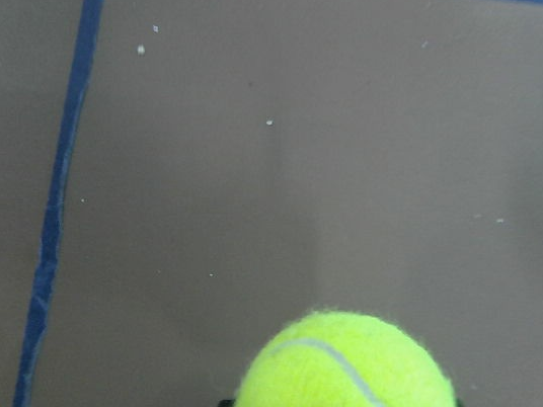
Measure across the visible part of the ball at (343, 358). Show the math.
Real size ≈ 5.8 cm
Edges: (254, 358), (433, 358)
Apparent size = 433 - 254 = 179 px
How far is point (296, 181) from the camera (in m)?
0.237
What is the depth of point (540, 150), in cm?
24.4
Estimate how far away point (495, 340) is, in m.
0.233
